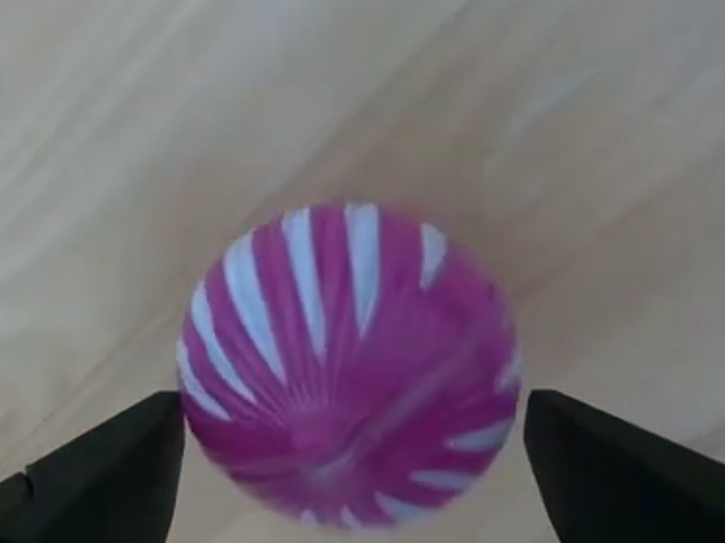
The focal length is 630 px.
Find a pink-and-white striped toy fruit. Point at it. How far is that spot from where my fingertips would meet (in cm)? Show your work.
Where the fingertips would meet: at (362, 424), depth: about 11.0 cm
Pink-and-white striped toy fruit: at (348, 350), depth: about 8.9 cm
Ahead = object depth - fingertip depth = 8.9 - 11.0 = -2.1 cm
Right of the fingertips: about -0.4 cm
Down from the fingertips: about -1.4 cm
Straight-line distance = sqrt(ahead^2 + right^2 + down^2) = sqrt((-2.1)^2 + (-0.4)^2 + (-1.4)^2) = 2.6 cm
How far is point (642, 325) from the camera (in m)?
0.120
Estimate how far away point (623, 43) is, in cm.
10.4
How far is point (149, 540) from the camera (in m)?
0.088
